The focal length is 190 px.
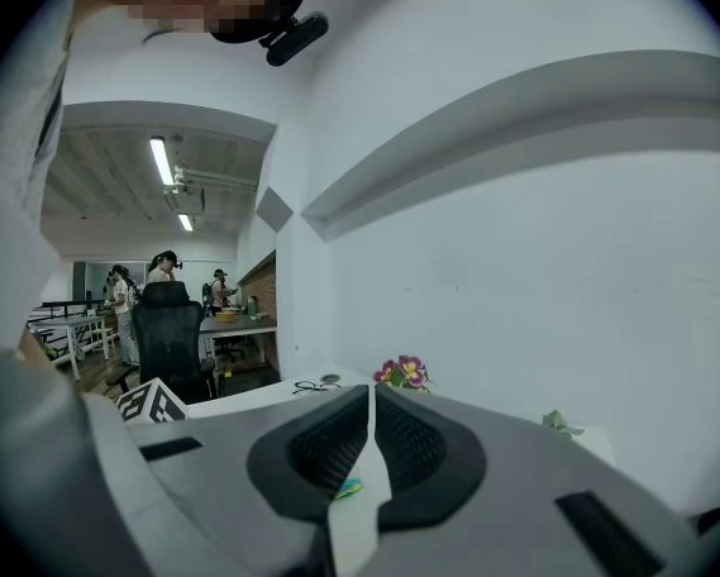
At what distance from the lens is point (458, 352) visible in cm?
48.8

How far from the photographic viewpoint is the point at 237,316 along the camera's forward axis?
2301mm

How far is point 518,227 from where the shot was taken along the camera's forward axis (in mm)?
365

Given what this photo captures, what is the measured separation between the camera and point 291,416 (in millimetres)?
64

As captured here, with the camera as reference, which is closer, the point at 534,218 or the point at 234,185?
the point at 534,218

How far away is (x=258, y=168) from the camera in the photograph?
286.5 cm

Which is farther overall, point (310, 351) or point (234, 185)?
point (234, 185)

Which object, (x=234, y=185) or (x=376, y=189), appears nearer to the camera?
(x=376, y=189)

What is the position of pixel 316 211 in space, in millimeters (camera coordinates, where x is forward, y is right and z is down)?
(995, -237, -417)

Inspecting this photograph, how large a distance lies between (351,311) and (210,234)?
652.3cm

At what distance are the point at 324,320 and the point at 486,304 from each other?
33.09 inches

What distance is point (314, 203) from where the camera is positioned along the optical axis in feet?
2.935

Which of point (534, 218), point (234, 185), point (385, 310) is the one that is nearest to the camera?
point (534, 218)

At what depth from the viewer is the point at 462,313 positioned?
0.485m

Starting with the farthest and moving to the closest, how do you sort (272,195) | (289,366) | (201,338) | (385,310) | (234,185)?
(234,185)
(201,338)
(289,366)
(272,195)
(385,310)

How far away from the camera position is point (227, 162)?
2579 mm

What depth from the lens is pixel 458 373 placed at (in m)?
0.482

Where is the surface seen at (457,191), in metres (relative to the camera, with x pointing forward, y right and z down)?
(0.487, 0.283, -0.286)

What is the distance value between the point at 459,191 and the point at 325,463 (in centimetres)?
62.7

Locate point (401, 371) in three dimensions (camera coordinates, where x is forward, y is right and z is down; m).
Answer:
(0.322, 0.074, 0.149)

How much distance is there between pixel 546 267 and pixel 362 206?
726 mm

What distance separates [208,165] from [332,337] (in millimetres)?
3796

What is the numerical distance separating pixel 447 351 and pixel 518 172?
0.525m
